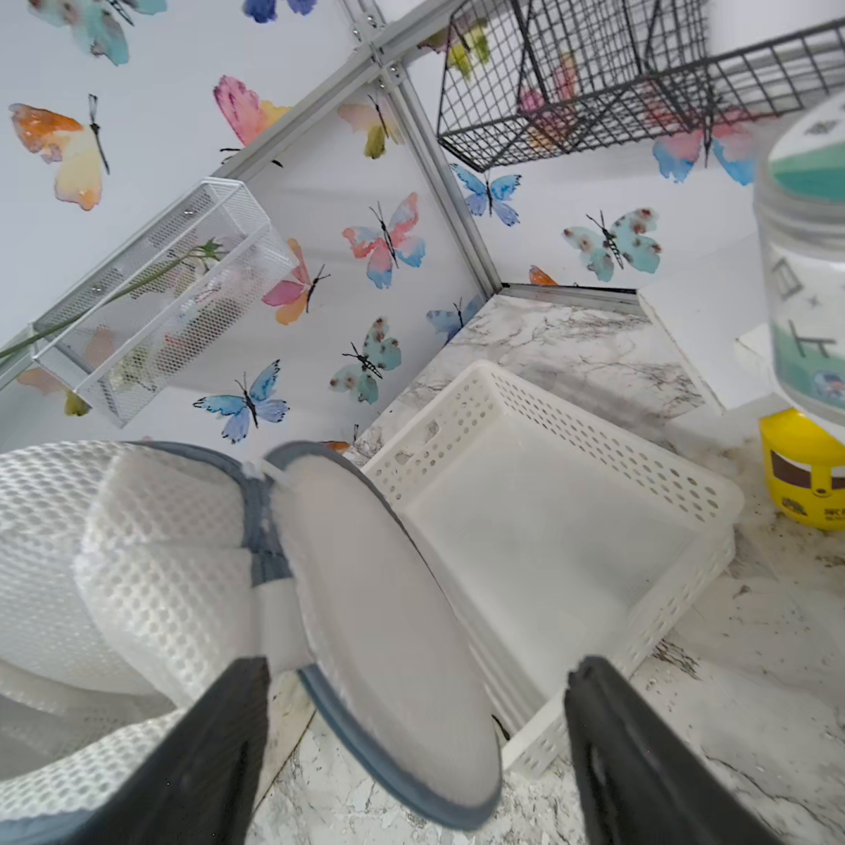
Q: Suppose another picture is butted against this photo's left edge. Is the white perforated basket near x=572, y=532 nearer that shared border than the opposite edge?
A: no
Q: Should the camera swing right or left to bring the white perforated basket near x=572, y=532 toward the centre of the view?
A: right
